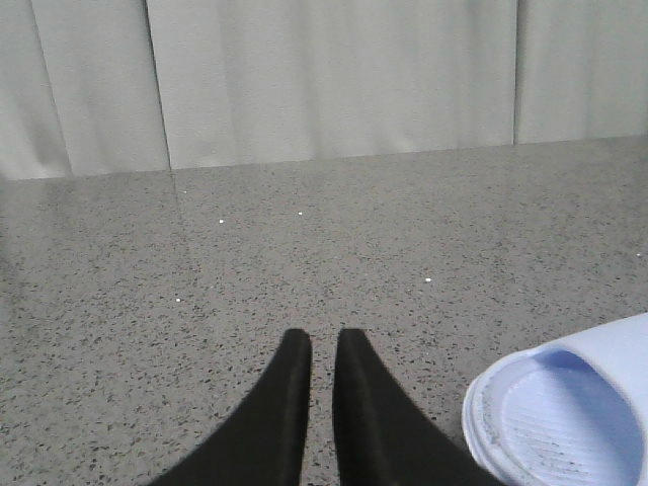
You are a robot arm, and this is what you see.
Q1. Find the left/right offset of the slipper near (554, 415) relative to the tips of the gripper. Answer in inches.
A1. right by 4

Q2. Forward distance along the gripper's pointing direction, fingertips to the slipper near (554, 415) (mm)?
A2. 56

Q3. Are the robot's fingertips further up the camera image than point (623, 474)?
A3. yes

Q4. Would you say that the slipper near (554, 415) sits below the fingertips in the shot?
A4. yes

